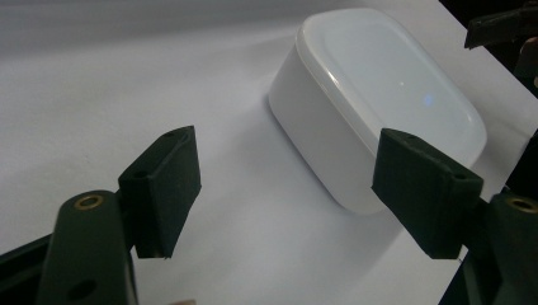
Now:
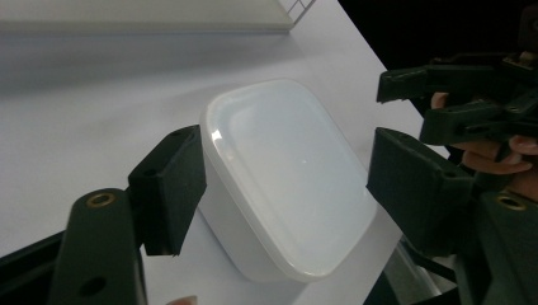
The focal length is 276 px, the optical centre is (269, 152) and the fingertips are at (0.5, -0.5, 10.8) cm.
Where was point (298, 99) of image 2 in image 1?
[385, 27]
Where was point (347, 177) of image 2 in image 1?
[446, 103]
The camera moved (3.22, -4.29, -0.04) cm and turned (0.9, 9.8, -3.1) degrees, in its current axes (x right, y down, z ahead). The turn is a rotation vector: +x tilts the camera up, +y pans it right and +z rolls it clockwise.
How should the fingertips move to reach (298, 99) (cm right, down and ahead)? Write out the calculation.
Same point in image 1: (385, 27)
Lens distortion: small
With the camera's turn undone = (385, 27) rotated by (-0.9, -9.8, 3.1) degrees = (338, 44)
Parallax in y = 44 − 99 = -55 px
Pixels from centre = 44 − 152 = -108 px
Depth = (focal length × move down − pixels from centre × move ahead) / parallax = (276 × (-4.29) − (-108) × (-0.04)) / (-55) = (-1184.04 − 4.32) / (-55) = -1188.36 / (-55) = 21.6 cm
Right of the camera = (x − centre x) × depth / focal length = (298 − 269) × 21.6 / 276 = 2.3 cm
Down from the camera = (y − centre y) × depth / focal length = (99 − 152) × 21.6 / 276 = -4.1 cm
From the fingertips = (right, down, depth) − fingertips = (2.3, -4.1, 21.6) − (0.5, -0.5, 10.8) = (1.8, -3.6, 10.8) cm
Between the fingers? no
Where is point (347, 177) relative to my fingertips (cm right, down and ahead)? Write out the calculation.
Same point in image 1: (446, 103)
Lens distortion: small
With the camera's turn undone = (446, 103) rotated by (-0.9, -9.8, 3.1) degrees = (387, 119)
Parallax in y = 119 − 177 = -58 px
Pixels from centre = 119 − 152 = -33 px
Depth = (focal length × move down − pixels from centre × move ahead) / parallax = (276 × (-4.29) − (-33) × (-0.04)) / (-58) = (-1184.04 − 1.32) / (-58) = -1185.36 / (-58) = 20.4 cm
Right of the camera = (x − centre x) × depth / focal length = (347 − 269) × 20.4 / 276 = 5.8 cm
Down from the camera = (y − centre y) × depth / focal length = (177 − 152) × 20.4 / 276 = 1.8 cm
From the fingertips = (right, down, depth) − fingertips = (5.8, 1.8, 20.4) − (0.5, -0.5, 10.8) = (5.3, 2.3, 9.6) cm
Between the fingers? no
